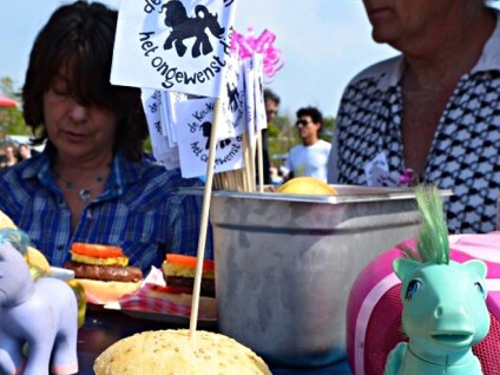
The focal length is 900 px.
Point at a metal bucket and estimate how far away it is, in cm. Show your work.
Location: (300, 265)
Edge pixels: (219, 329), (406, 188)
Apparent size = √((406 − 219)² + (329 − 188)²) = 234 px
Real size ≈ 16.4 cm
Distance = focal length × real size / apparent size = 900 × 16.4 / 234 = 63.1 cm
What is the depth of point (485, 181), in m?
0.931
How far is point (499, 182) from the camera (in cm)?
92.7
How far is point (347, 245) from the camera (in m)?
0.622
